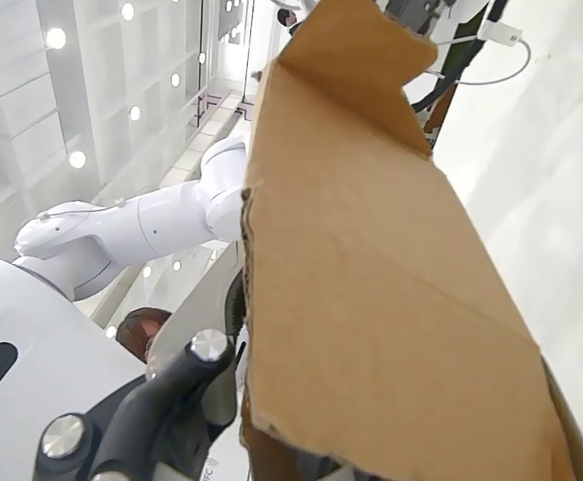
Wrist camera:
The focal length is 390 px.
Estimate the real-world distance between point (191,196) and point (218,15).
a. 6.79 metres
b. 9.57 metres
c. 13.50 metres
a

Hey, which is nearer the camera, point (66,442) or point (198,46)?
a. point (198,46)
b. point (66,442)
b

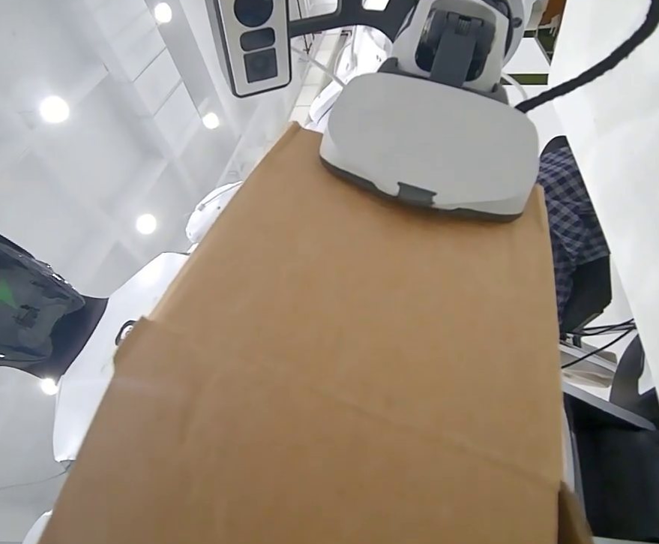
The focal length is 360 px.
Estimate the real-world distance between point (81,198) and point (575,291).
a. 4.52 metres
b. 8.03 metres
a

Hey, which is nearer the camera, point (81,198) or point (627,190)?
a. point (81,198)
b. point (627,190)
b

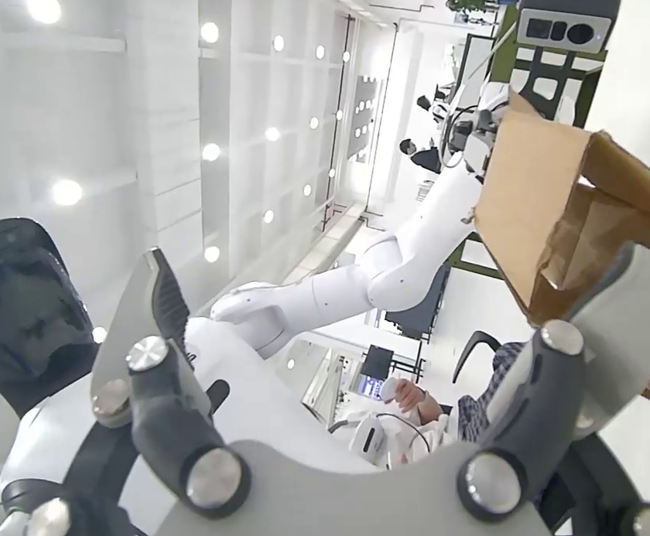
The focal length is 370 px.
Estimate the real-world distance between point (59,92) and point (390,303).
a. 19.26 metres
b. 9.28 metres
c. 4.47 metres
c

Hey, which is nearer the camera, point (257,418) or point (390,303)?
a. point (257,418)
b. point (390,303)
a

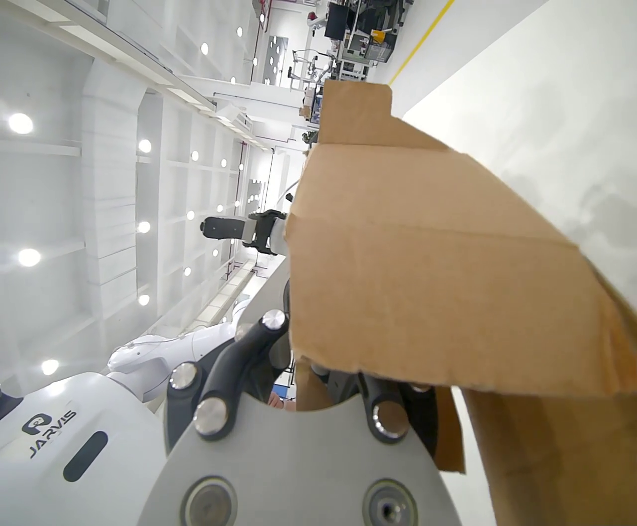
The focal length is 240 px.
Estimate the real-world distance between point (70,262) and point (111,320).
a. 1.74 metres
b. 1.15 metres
b

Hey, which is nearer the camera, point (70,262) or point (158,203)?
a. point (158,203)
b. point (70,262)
b

